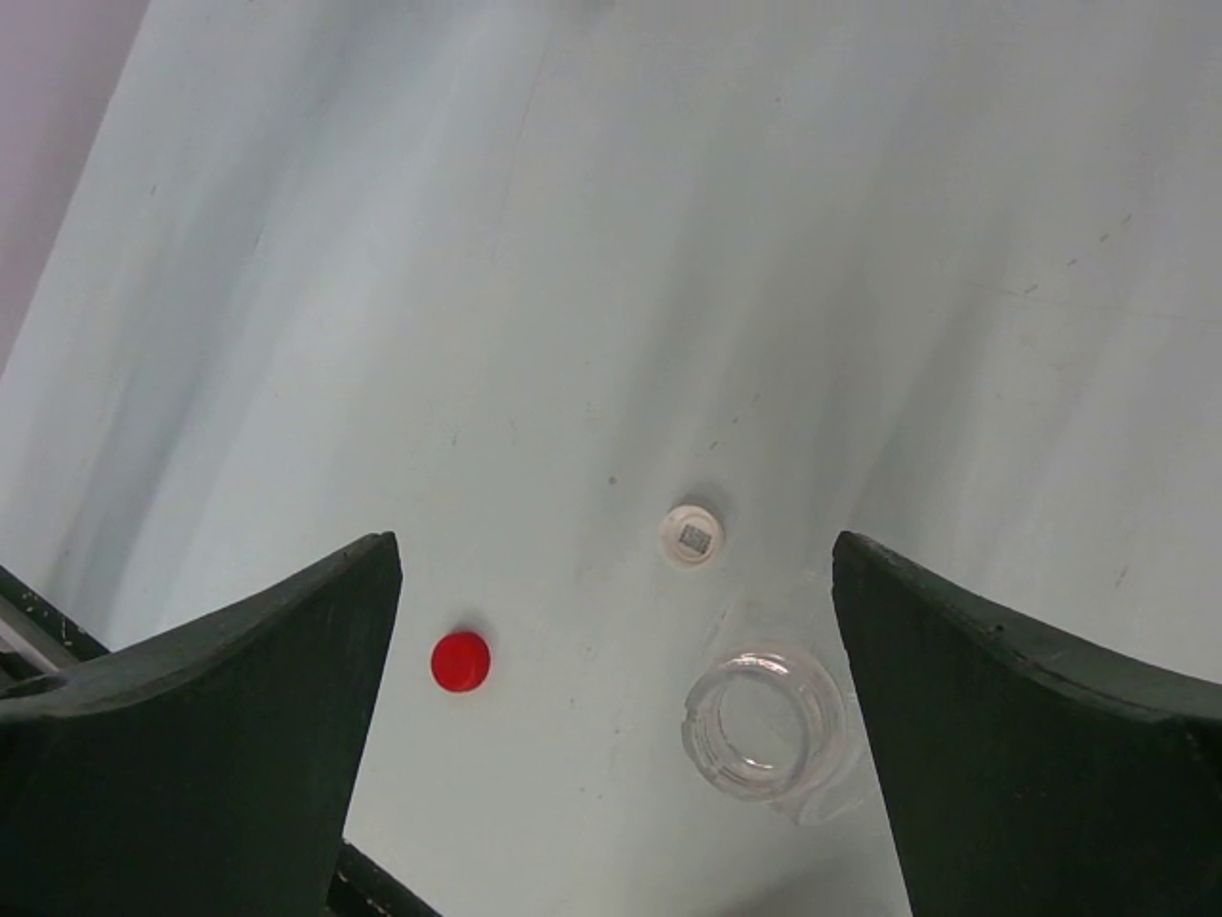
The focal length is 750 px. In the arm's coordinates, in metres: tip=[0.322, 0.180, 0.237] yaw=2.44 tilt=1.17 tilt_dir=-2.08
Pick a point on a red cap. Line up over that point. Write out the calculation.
Red cap: pixel (461, 654)
Spot straight below the gripper: (809, 602)
Error right in the image: about -0.187 m
Error up in the image: about -0.024 m
Image right, in the arm's axes = (cos(yaw), sin(yaw)) = (cos(2.44), sin(2.44)) = (-0.764, 0.645)
Image up, in the arm's axes = (-sin(yaw), cos(yaw)) = (-0.645, -0.764)
Move = error right * image right + error up * image up = -0.187 * (-0.764, 0.645) + (-0.024) * (-0.645, -0.764) = (0.158, -0.102) m
Target = tip + move = (0.322, 0.180) + (0.158, -0.102) = (0.480, 0.078) m
Distance to move = sqrt(0.158^2 + (-0.102)^2) = 0.188 m
Lined up before the move (within 0.02 m)? 0.188 >= 0.02, so no
